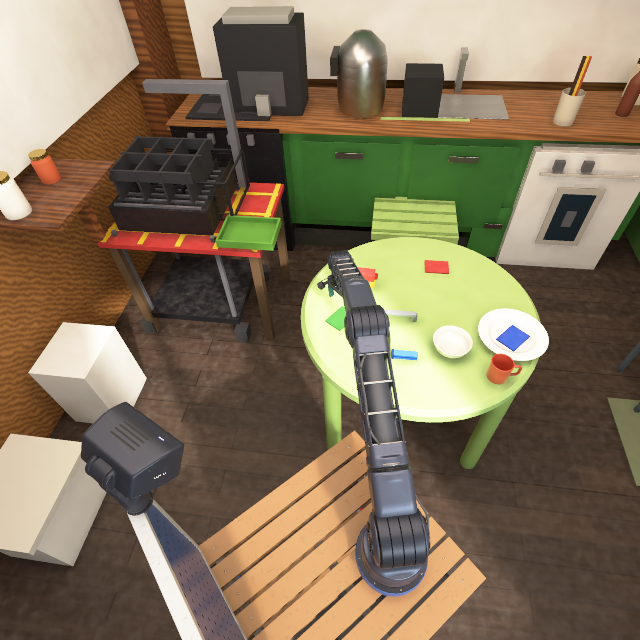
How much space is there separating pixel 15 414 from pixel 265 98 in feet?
7.367

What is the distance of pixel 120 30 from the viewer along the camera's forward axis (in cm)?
265.9

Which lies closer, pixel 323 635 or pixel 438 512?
pixel 323 635

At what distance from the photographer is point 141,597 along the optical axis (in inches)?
75.39

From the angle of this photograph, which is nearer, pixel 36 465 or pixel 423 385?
pixel 423 385

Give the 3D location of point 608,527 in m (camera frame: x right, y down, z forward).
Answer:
(1.348, 0.970, 2.024)

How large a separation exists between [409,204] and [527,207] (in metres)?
0.762

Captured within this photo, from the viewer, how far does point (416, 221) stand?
2796 millimetres

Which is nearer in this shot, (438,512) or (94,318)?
(438,512)

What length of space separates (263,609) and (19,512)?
1253mm

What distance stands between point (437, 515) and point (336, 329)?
104.7 centimetres

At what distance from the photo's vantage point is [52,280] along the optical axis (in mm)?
2372

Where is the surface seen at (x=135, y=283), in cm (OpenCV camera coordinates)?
(-110.8, -21.9, 260.2)

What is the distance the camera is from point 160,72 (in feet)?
9.795

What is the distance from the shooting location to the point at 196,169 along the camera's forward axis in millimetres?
2224

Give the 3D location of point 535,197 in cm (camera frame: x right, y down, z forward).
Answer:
(138.3, -78.6, 278.1)

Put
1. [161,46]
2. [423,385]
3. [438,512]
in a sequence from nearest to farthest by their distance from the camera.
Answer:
[423,385], [438,512], [161,46]

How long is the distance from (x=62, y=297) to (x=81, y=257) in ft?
0.922

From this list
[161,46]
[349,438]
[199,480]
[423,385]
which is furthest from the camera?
[161,46]

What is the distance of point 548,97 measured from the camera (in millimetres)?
2783

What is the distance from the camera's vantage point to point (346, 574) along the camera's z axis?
1.206 meters

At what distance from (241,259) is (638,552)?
2919 millimetres

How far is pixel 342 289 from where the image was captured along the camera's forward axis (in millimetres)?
1359
